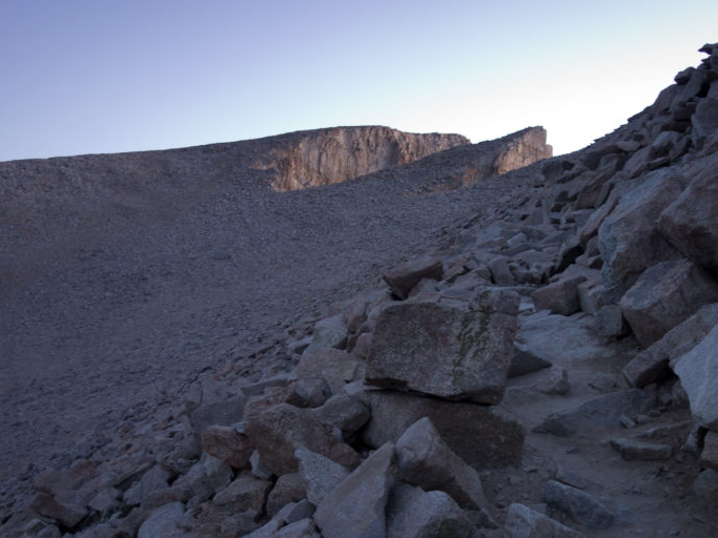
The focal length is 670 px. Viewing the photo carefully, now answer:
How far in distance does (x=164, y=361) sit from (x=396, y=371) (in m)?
7.89

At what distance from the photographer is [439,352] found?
345 centimetres

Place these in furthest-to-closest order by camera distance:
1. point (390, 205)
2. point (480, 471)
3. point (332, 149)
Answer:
point (332, 149) → point (390, 205) → point (480, 471)

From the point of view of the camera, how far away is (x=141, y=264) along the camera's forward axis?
59.7 feet

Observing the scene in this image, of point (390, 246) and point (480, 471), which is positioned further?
point (390, 246)

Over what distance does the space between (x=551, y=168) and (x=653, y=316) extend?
8407mm

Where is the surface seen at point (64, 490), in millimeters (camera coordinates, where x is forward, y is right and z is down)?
(5696, -2361, 1790)

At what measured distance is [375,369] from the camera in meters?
3.51

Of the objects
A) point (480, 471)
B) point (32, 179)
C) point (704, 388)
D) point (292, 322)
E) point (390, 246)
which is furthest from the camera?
point (32, 179)

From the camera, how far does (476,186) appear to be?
64.1ft

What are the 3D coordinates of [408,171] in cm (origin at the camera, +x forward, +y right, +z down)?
(2404, 180, -349)

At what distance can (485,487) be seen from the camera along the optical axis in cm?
321

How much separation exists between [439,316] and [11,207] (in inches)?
873

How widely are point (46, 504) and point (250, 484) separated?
8.46 feet

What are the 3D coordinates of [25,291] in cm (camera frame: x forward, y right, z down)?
(1740, -812, 56)

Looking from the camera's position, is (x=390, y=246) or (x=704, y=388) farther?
(x=390, y=246)

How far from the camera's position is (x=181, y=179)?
2570cm

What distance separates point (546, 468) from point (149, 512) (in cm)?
242

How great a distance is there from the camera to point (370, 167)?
114 ft

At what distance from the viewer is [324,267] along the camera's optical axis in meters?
15.2

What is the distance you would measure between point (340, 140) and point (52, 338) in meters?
20.6

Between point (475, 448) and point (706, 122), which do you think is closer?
point (475, 448)

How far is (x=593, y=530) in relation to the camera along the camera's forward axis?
2.76 meters
